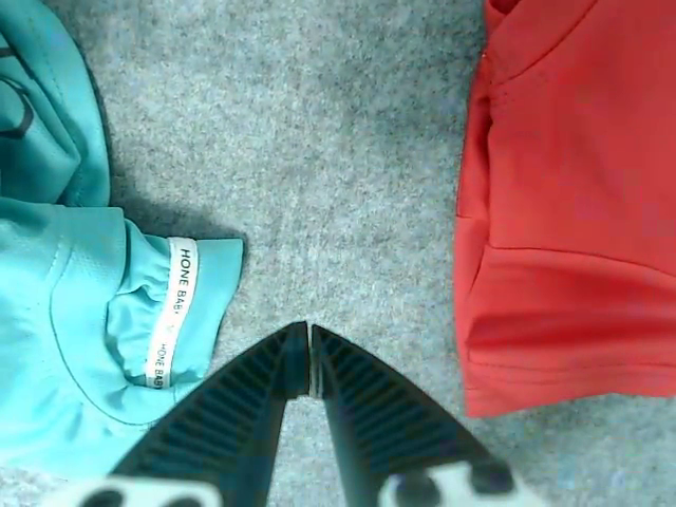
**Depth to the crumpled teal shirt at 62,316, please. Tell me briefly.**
The z-distance from the camera to the crumpled teal shirt at 62,316 is 17.9 centimeters.

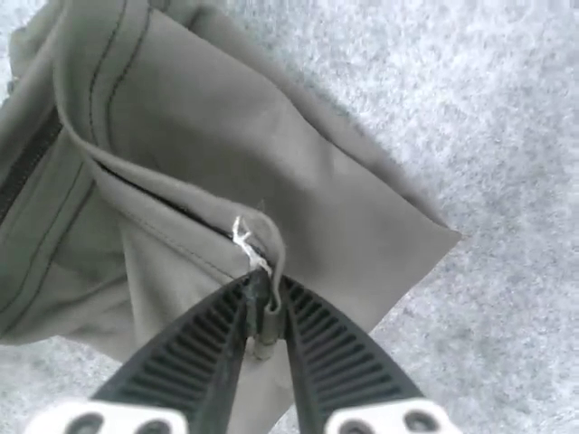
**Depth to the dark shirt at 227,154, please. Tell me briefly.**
The z-distance from the camera to the dark shirt at 227,154 is 15.5 centimeters.

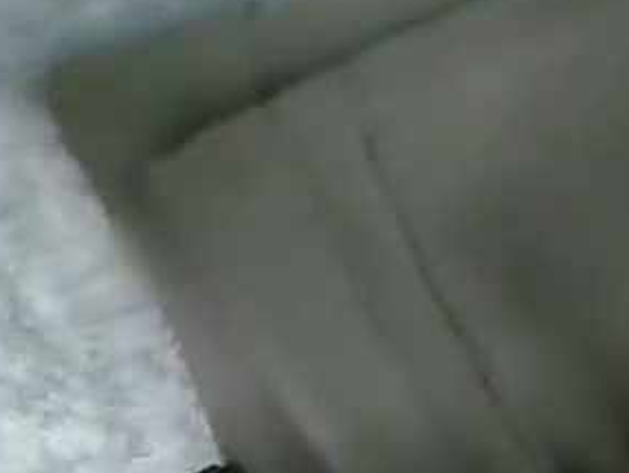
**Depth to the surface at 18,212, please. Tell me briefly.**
The z-distance from the camera to the surface at 18,212 is 9.7 centimeters.

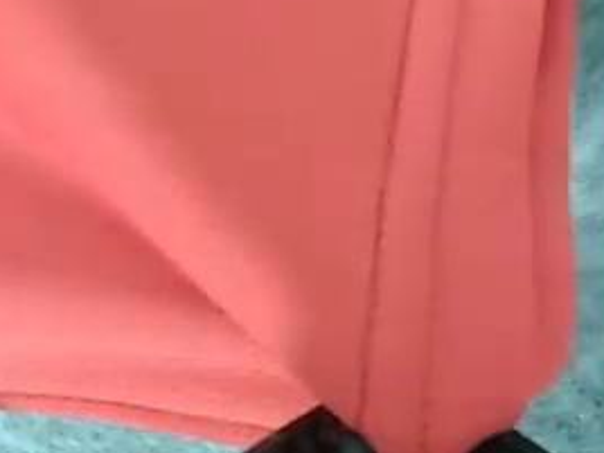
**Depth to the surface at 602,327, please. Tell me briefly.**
The z-distance from the camera to the surface at 602,327 is 20.0 centimeters.

